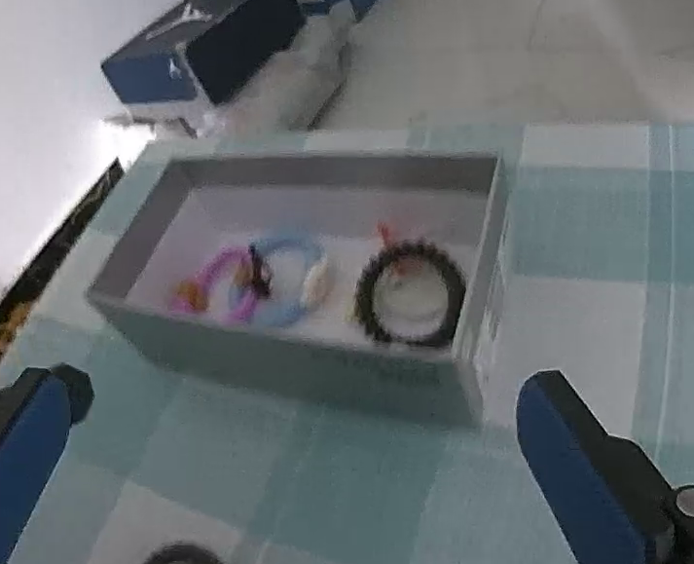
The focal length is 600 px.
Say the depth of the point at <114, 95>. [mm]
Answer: 1113 millimetres
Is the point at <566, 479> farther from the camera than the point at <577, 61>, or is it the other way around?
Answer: The point at <577, 61>
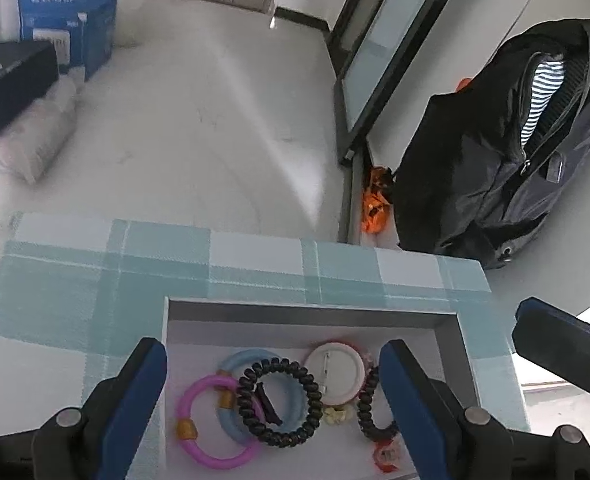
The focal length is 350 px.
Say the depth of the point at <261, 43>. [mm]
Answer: 1560 millimetres
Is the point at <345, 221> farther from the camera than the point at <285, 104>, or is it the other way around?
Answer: The point at <285, 104>
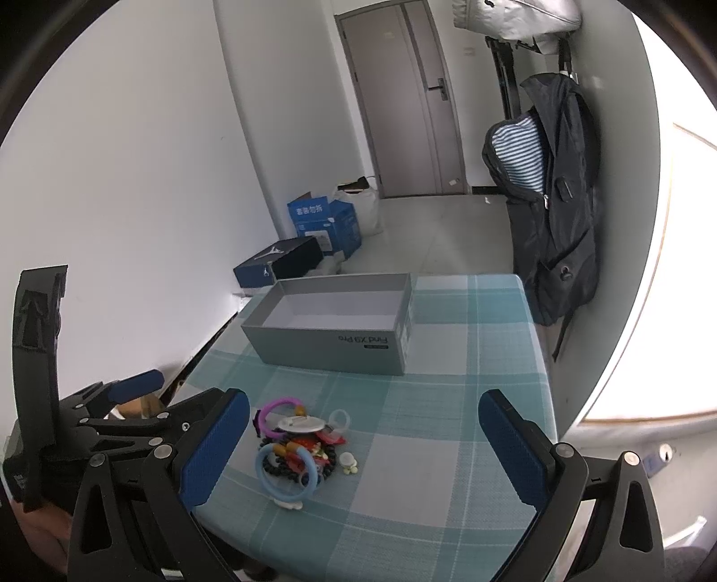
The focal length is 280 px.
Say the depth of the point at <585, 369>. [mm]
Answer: 403 millimetres
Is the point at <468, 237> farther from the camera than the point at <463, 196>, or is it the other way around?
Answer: The point at <463, 196>
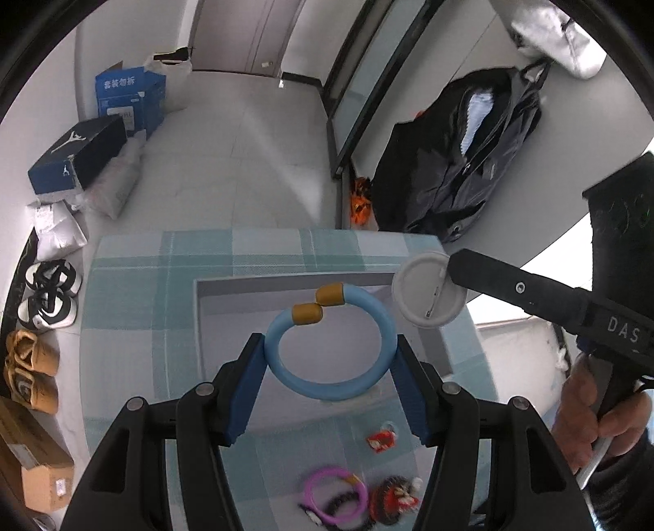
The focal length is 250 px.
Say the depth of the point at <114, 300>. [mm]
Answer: 159 millimetres
